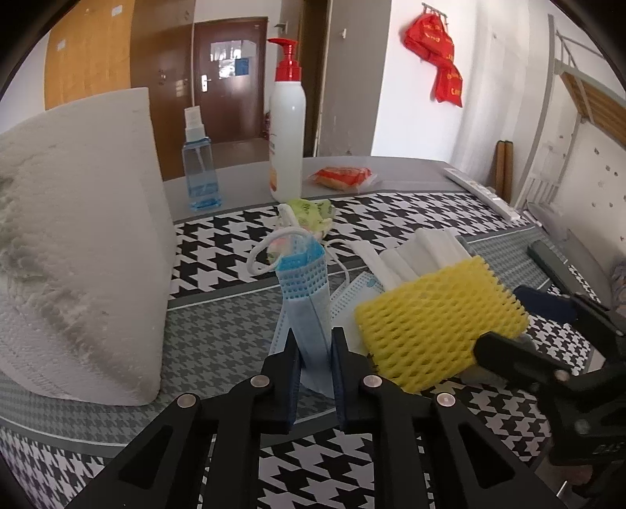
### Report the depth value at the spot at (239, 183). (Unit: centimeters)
32.1

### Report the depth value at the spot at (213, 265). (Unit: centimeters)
20.2

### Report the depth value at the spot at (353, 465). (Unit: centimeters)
9.9

